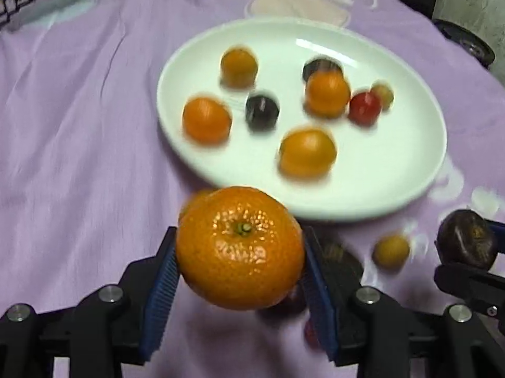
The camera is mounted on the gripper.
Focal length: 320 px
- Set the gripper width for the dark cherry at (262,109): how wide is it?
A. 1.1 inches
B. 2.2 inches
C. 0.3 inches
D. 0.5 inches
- A. 1.1 inches
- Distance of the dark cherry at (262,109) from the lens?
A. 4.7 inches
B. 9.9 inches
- B. 9.9 inches
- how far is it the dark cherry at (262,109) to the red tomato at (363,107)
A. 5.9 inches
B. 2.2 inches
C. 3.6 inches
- C. 3.6 inches
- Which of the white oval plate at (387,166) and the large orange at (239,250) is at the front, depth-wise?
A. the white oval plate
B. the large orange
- B. the large orange
